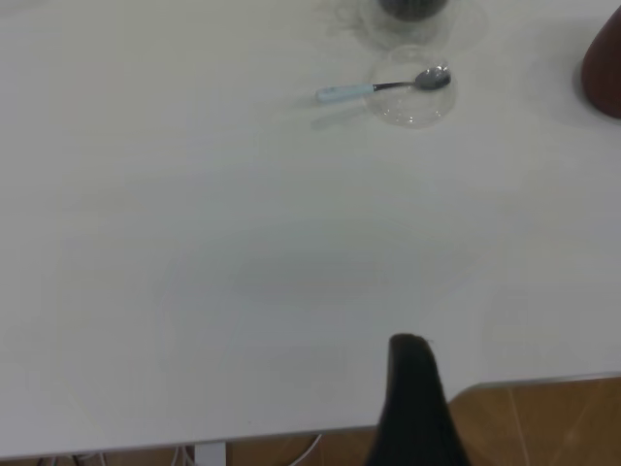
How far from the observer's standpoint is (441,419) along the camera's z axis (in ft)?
0.31

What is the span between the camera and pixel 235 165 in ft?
1.78

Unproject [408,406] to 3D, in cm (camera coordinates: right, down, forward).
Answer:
(1.5, 2.7, 9.7)

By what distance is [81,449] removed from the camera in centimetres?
44.0

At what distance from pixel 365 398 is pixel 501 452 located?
1.00m

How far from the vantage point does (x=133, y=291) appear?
49.1 centimetres

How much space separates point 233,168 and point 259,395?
206 millimetres

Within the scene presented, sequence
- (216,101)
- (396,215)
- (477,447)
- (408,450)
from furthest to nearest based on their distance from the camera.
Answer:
(477,447) > (216,101) > (396,215) > (408,450)

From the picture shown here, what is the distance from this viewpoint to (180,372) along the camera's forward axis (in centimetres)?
46.3

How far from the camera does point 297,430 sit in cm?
44.4

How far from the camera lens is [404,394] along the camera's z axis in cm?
10.1

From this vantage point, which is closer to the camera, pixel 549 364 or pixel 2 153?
pixel 549 364

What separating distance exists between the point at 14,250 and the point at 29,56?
0.21m

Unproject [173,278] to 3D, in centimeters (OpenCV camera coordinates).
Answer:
(-12.0, 3.2, 49.6)

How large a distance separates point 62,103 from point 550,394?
1.21 metres

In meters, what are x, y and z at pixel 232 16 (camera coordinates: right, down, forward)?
(-0.088, -0.231, 0.619)

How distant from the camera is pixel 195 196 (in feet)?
1.73

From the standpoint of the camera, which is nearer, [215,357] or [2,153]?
[215,357]

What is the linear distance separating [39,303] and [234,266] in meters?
0.16

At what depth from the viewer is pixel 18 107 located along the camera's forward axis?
1.873 ft

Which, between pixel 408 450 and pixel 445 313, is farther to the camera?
pixel 445 313

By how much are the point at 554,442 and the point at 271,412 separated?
1083 mm

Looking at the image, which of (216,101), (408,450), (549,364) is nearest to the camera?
(408,450)
